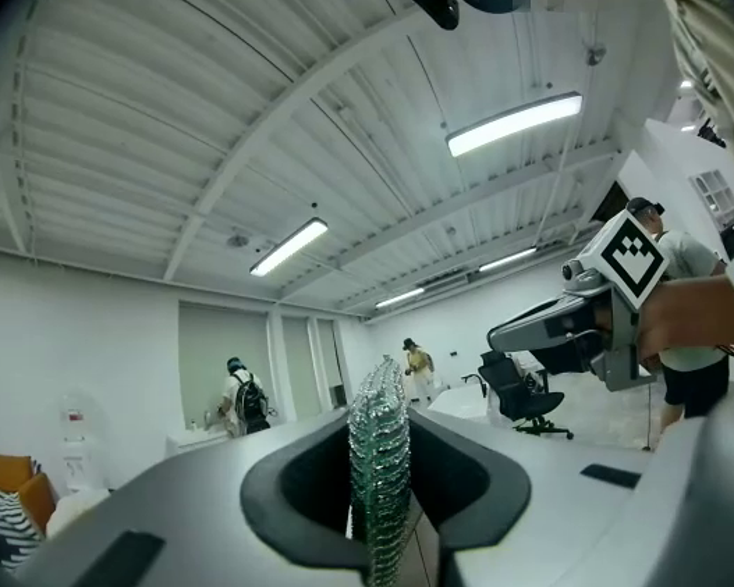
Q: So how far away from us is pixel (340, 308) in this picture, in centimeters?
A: 481.1 cm
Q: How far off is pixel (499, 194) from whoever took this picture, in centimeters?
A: 202.5 cm
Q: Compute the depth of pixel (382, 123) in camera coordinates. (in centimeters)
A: 137.2 cm
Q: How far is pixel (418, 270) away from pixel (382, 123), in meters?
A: 3.048 m
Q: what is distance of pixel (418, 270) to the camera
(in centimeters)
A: 415.1 cm
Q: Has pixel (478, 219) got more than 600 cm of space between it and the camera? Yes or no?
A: no
